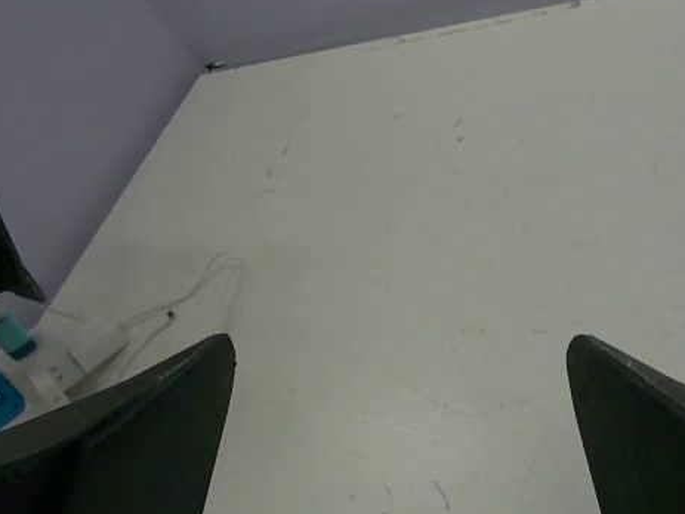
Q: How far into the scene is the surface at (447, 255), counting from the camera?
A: approximately 53 cm
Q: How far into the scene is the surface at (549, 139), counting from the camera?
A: approximately 55 cm
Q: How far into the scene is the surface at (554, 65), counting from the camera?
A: approximately 60 cm
